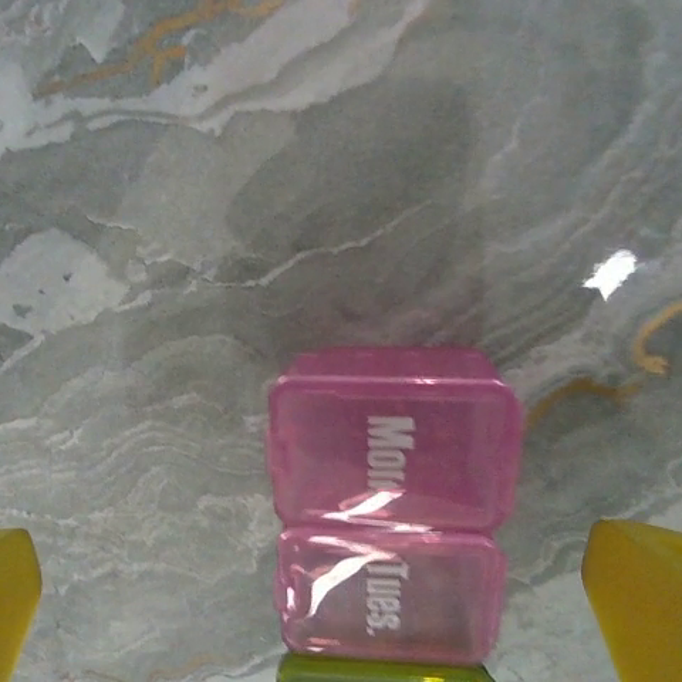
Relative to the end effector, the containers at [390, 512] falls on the right.
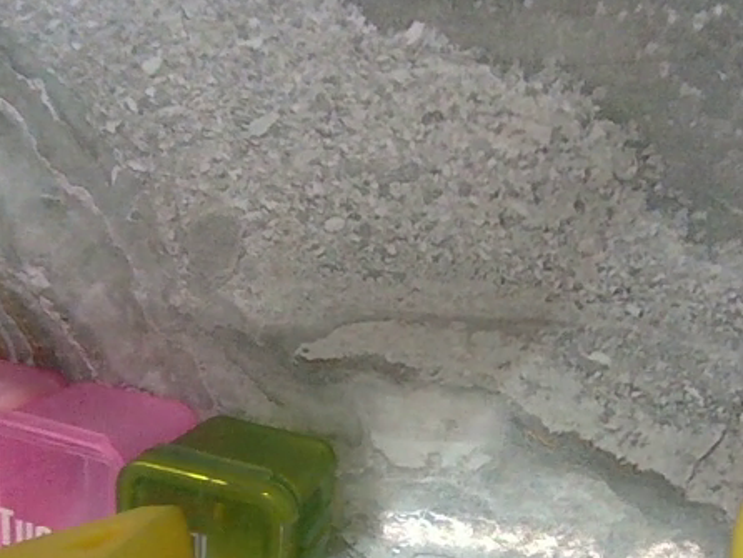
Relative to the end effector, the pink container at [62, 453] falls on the left.
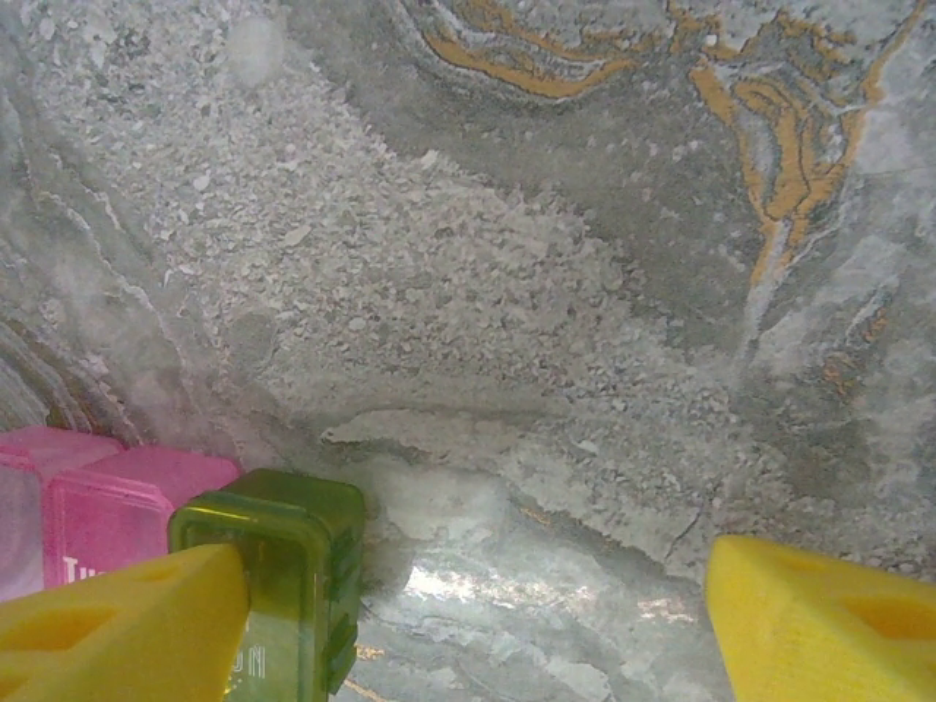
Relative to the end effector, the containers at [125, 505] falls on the left.
